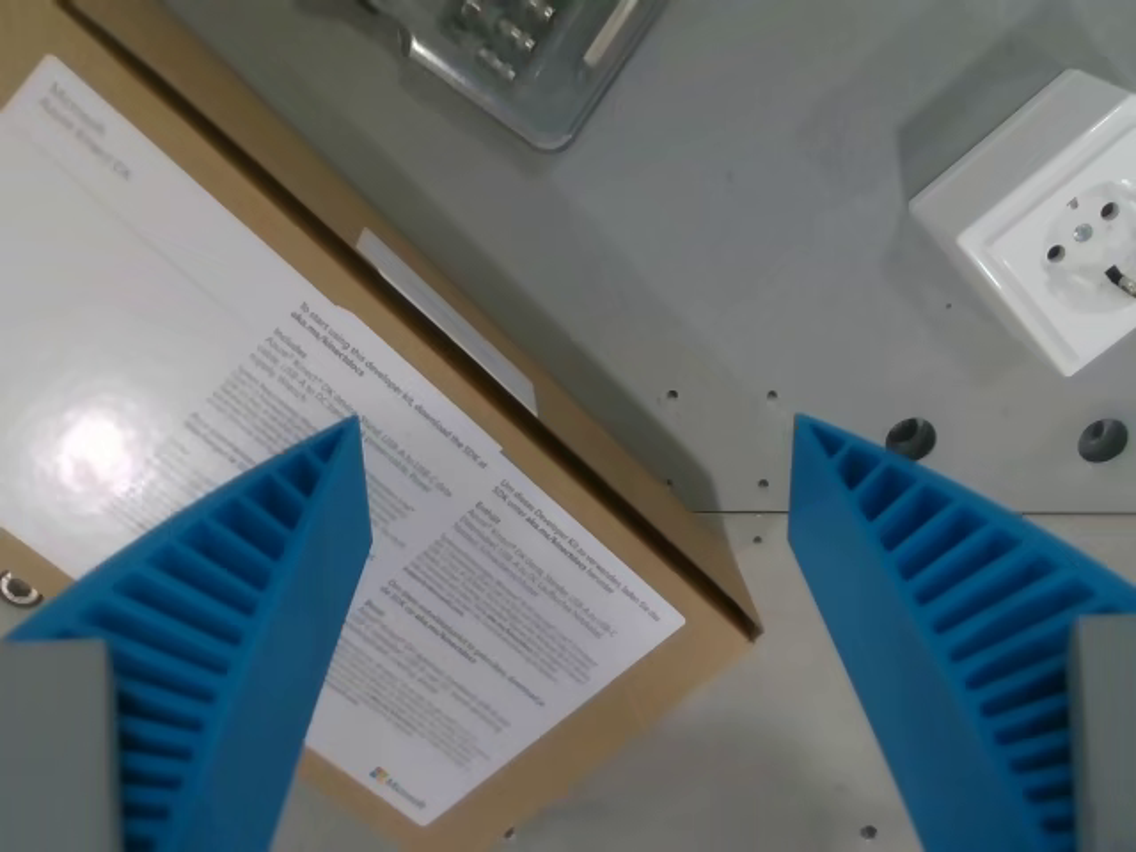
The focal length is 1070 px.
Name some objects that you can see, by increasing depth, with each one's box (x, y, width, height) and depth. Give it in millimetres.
brown cardboard box: [0, 0, 760, 850]; 284 mm
white power socket: [911, 71, 225, 305]; 313 mm
clear plastic case: [362, 0, 304, 151]; 323 mm

